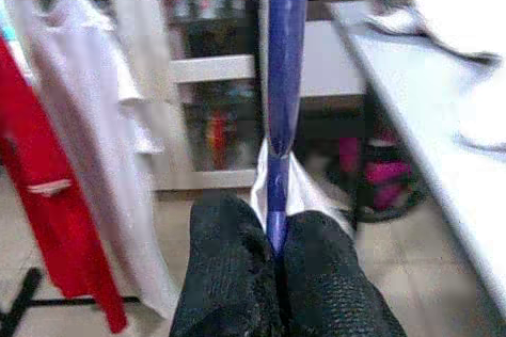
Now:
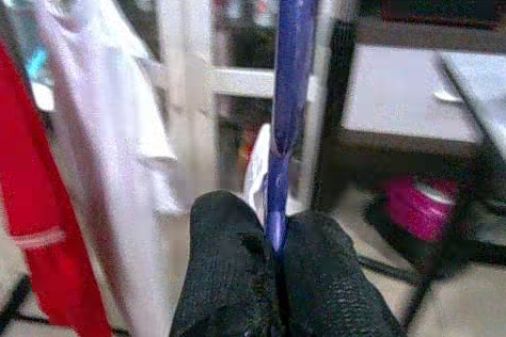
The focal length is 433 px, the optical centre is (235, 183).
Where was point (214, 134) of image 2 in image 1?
[180, 120]
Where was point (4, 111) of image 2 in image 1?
[13, 87]
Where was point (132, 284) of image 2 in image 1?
[127, 227]
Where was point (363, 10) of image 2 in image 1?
out of view
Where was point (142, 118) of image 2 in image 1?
[115, 76]
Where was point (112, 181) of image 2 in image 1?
[99, 139]
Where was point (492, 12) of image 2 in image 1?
out of view
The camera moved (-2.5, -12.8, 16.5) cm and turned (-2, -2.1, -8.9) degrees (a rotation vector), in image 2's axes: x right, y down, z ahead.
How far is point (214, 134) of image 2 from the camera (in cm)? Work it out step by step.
In image 1: (180, 120)
Lens distortion: small
With the camera's turn undone = (180, 120) rotated by (2, 2.1, 8.9) degrees = (207, 98)
Disparity in y = 98 - 134 = -36 px
Pixels from centre = 98 - 183 = -85 px
Depth = (focal length · move down - pixels from centre · move ahead) / disparity = (433 · (-12.8) - (-85) · 16.5) / (-36) = (-5542.4 - (-1402.5)) / (-36) = -4139.9 / (-36) = 115.0 cm
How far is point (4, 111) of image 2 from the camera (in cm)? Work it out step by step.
In image 1: (13, 87)
Lens distortion: small
With the camera's turn undone = (13, 87) rotated by (2, 2.1, 8.9) degrees = (49, 41)
Disparity in y = 41 - 111 = -70 px
Pixels from centre = 41 - 183 = -142 px
Depth = (focal length · move down - pixels from centre · move ahead) / disparity = (433 · (-12.8) - (-142) · 16.5) / (-70) = (-5542.4 - (-2343)) / (-70) = -3199.4 / (-70) = 45.7 cm
